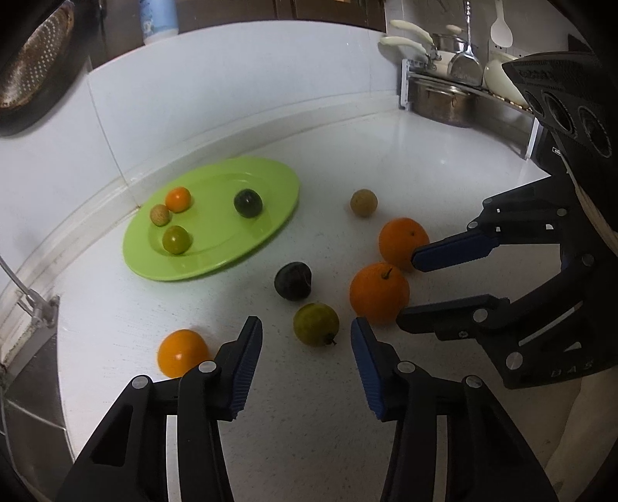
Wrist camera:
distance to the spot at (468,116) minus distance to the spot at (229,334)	11.2 inches
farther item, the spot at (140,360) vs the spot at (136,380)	the spot at (140,360)
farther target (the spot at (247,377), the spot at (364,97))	the spot at (364,97)
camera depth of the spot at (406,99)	20.8 inches
